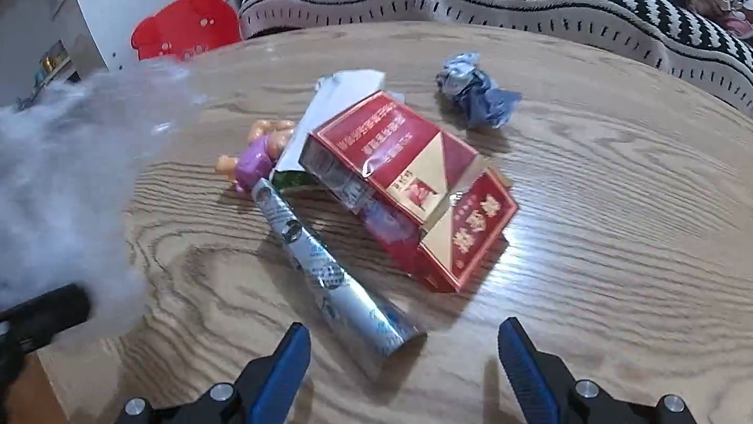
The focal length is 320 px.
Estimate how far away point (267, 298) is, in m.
0.156
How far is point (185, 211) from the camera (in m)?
0.200
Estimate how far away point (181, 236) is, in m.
0.187
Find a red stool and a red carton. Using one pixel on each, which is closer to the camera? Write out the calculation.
Red stool: pixel (197, 23), depth ≈ 65.3 cm
Red carton: pixel (429, 197), depth ≈ 13.4 cm
Depths: 13.4 < 65.3
Closer: red carton
